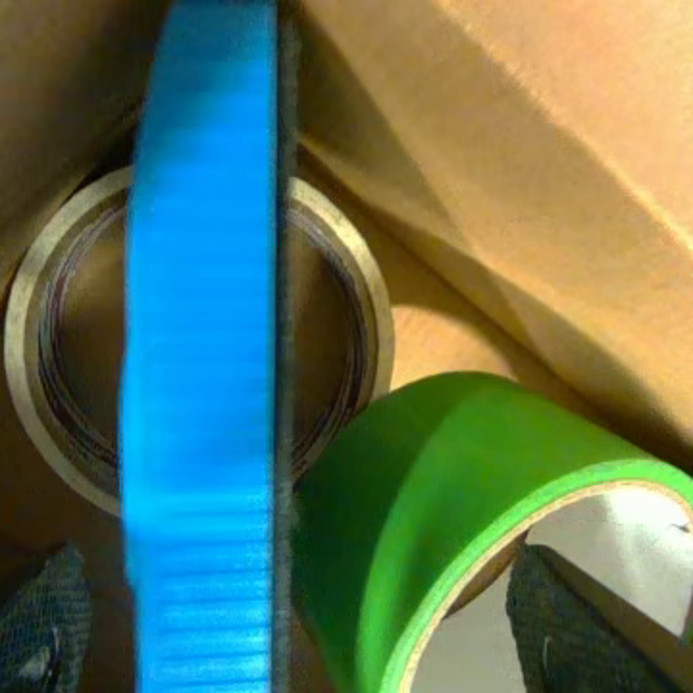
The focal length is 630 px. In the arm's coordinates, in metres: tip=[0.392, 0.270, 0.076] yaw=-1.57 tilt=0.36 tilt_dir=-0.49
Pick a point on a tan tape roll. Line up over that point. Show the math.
Tan tape roll: at (66, 297)
Where the gripper would land: (300, 570)
Offset right in the image ≈ -0.047 m
Offset up in the image ≈ 0.039 m
Image right, in the arm's axes = (cos(yaw), sin(yaw)) = (cos(-1.57), sin(-1.57)) = (0.001, -1.000)
Image up, in the arm's axes = (-sin(yaw), cos(yaw)) = (1.000, 0.001)
Move = offset right × image right + offset up × image up = -0.047 × (0.001, -1.000) + 0.039 × (1.000, 0.001) = (0.039, 0.047) m
New position = tip + move = (0.392, 0.270) + (0.039, 0.047) = (0.431, 0.317) m
Length of the move = √(0.039² + 0.047²) = 0.061 m
Lined up to begin with (within 0.02 m)? 0.061 ≥ 0.02, so no
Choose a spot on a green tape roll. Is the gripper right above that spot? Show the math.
Green tape roll: at (464, 455)
Where the gripper would land: (300, 570)
Offset right in the image ≈ 0.038 m
Offset up in the image ≈ 0.010 m
Image right, in the arm's axes = (cos(yaw), sin(yaw)) = (cos(-1.57), sin(-1.57)) = (0.001, -1.000)
Image up, in the arm's axes = (-sin(yaw), cos(yaw)) = (1.000, 0.001)
Move = offset right × image right + offset up × image up = 0.038 × (0.001, -1.000) + 0.010 × (1.000, 0.001) = (0.010, -0.038) m
New position = tip + move = (0.392, 0.270) + (0.010, -0.038) = (0.402, 0.232) m
Length of the move = √(0.010² + (-0.038)²) = 0.039 m
Lined up (within 0.02 m)? 0.039 ≥ 0.02, so no
